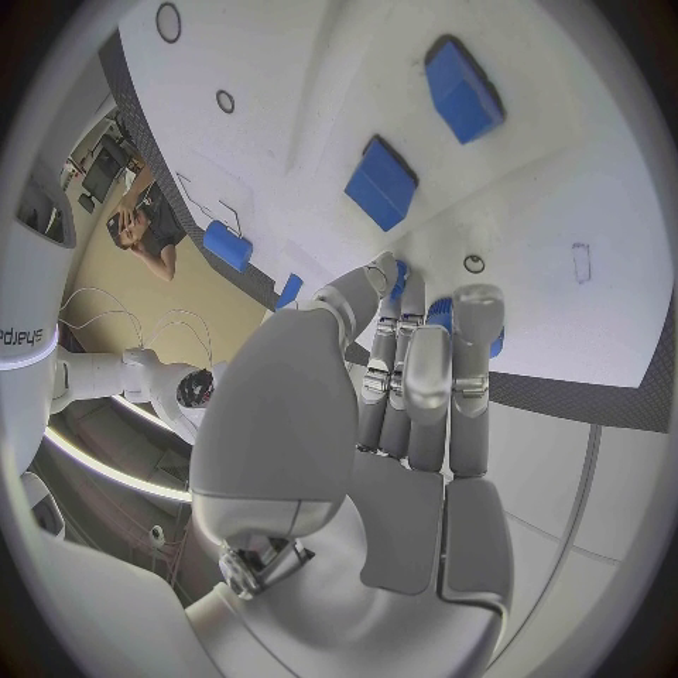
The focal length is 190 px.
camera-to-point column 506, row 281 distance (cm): 8.0
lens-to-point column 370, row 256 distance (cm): 12.5
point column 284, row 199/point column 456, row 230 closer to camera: point column 456, row 230
